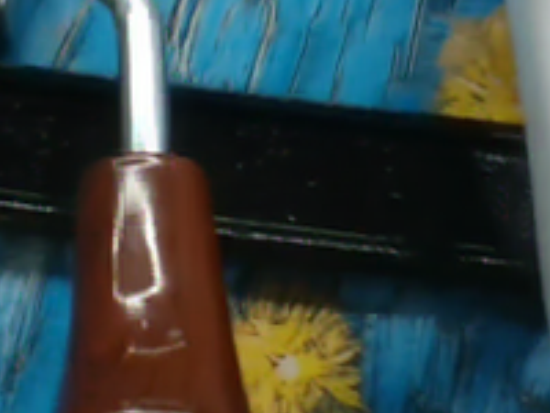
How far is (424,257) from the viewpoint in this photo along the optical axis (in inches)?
13.87

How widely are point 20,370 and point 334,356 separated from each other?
8.8 cm

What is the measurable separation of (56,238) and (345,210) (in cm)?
8.2

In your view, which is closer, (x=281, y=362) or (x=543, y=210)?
(x=543, y=210)

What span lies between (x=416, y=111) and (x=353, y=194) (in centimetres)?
3.0

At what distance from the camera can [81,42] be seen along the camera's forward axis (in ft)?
1.21

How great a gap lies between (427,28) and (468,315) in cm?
9.0

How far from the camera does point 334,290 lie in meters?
0.36

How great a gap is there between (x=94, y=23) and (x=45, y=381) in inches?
4.27

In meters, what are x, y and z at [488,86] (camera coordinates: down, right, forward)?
(-0.037, 0.065, 0.385)

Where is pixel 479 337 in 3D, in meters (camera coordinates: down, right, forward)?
(0.037, 0.059, 0.361)

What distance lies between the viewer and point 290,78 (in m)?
0.38

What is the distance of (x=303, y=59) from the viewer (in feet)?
1.24

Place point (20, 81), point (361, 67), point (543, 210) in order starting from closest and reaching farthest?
point (543, 210)
point (20, 81)
point (361, 67)

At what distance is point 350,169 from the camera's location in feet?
1.17

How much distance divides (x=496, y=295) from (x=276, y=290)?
6.4cm

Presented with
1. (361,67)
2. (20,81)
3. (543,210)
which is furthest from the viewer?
(361,67)

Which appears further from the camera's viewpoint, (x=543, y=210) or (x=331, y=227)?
(x=331, y=227)

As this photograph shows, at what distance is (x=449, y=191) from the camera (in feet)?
1.18

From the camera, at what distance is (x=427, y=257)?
352 millimetres

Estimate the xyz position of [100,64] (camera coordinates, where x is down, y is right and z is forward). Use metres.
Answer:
(-0.042, -0.052, 0.369)

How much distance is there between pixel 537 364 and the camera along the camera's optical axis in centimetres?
36.0

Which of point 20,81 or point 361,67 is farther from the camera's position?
point 361,67
